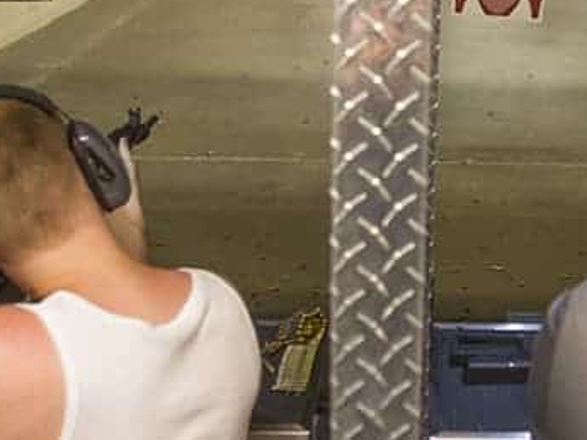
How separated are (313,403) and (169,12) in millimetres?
6909

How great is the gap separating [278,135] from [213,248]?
1301mm

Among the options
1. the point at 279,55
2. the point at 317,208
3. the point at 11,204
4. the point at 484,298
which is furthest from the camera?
the point at 279,55

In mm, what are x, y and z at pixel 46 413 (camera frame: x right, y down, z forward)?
(-261, 206, 1134)

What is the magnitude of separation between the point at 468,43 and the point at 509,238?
3.31 meters

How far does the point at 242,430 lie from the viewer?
51.6 inches

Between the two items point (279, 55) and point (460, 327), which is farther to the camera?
point (279, 55)

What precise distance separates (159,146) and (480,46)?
2873 millimetres

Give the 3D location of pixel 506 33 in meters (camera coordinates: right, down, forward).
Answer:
(1.63, -1.44, 7.32)

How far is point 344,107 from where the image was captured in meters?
0.99

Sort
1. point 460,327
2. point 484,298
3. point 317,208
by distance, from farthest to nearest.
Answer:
point 317,208 → point 484,298 → point 460,327

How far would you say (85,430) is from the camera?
1.15m

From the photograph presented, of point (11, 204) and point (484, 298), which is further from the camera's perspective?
point (484, 298)

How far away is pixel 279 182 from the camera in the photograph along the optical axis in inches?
186

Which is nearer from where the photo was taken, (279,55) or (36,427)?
(36,427)

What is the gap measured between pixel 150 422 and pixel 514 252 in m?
3.03

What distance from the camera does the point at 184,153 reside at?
507 centimetres

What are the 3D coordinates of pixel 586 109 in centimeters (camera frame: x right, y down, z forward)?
(171, -64, 554)

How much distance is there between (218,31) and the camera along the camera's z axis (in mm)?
7500

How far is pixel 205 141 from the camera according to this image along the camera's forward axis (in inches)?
206

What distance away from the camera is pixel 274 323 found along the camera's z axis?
2.04 m

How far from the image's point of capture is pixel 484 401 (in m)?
1.64

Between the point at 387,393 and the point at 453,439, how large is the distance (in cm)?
42
